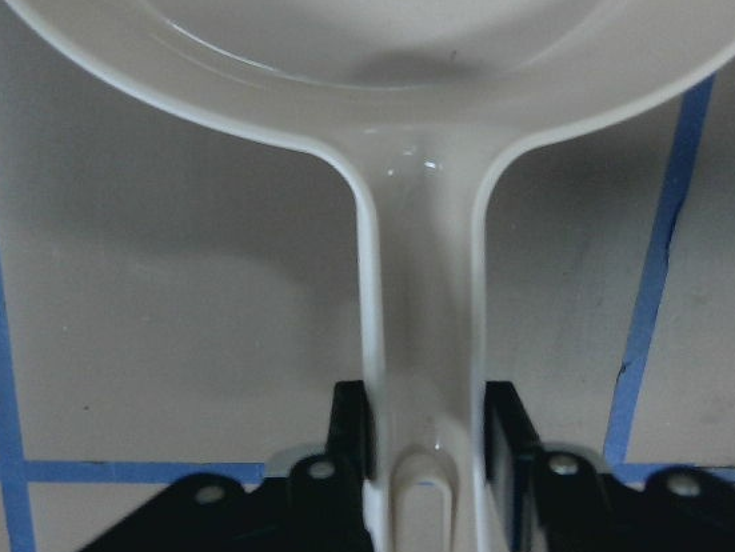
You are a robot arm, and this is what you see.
Operator: How far is the spot at (394, 299) from me, looking through this camera?
Robot: 15.8 cm.
Operator: Camera-wise, the spot at (244, 348) or the spot at (88, 74), which is closer?
Robot: The spot at (88, 74).
Operator: Find the depth of the spot at (570, 343).
Robot: 23.9 cm.
Operator: In terms of depth, which comes first from the camera: the spot at (731, 551) or the spot at (215, 140)?
Robot: The spot at (731, 551).
Operator: How far away from the viewer does the spot at (686, 248) sit?
Robot: 22.9 cm.
Operator: what is distance between the spot at (686, 248) and the spot at (244, 348)
Robot: 16.7 cm.
